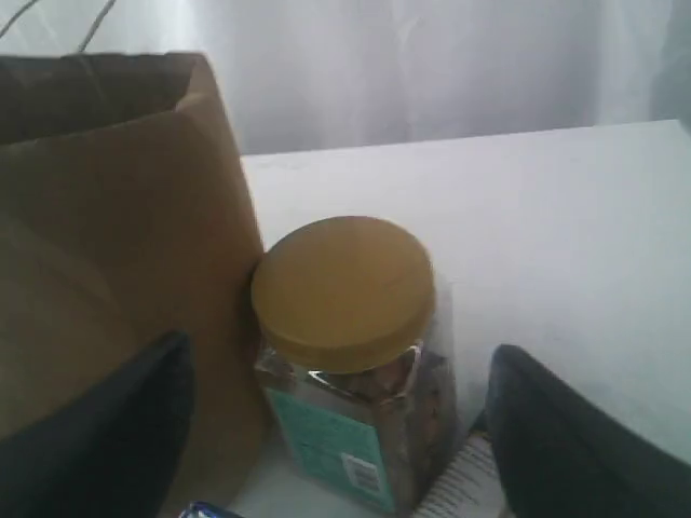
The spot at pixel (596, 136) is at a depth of 637 mm.
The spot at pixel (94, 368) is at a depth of 267 mm.
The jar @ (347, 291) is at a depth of 270 mm.
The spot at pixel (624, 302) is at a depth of 441 mm.
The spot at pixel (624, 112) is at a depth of 714 mm.
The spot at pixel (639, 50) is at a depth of 659 mm.
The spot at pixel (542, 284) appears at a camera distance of 470 mm.
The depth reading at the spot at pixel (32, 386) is 271 mm.
